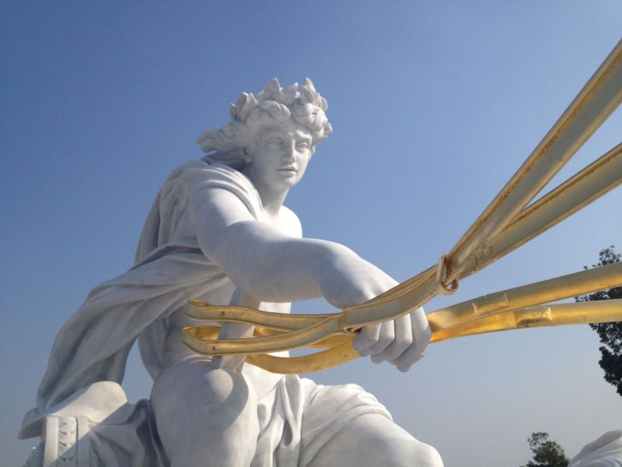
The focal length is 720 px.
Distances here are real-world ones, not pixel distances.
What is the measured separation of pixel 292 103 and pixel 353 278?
168cm

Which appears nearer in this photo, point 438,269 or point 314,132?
point 438,269

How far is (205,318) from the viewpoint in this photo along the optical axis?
10.6ft

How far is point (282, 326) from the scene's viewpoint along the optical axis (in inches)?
115

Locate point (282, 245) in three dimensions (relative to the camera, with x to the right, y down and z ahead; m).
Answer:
(-0.12, 0.05, 3.03)

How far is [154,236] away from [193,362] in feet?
3.88

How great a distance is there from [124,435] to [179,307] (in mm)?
759

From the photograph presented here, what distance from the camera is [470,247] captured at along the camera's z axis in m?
2.20

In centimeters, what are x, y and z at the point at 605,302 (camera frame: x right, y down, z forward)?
(104, 24, 255)

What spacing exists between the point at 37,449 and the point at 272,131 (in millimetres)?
2008

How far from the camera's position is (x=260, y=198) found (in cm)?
414

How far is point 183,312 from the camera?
391 cm

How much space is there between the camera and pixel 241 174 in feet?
12.9

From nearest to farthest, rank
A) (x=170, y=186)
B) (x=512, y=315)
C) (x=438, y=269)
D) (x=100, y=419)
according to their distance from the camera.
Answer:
(x=438, y=269) → (x=512, y=315) → (x=100, y=419) → (x=170, y=186)

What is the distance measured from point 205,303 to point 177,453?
652 mm

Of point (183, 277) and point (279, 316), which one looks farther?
point (183, 277)

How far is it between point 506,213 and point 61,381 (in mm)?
2695

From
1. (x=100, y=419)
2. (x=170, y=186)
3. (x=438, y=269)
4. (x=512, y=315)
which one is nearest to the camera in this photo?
(x=438, y=269)

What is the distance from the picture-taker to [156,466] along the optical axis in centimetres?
346

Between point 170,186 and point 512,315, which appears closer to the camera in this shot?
point 512,315

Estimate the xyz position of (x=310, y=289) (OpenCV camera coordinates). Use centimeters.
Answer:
(0, 22, 289)

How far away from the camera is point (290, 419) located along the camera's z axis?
3.60 meters

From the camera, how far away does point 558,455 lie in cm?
1416
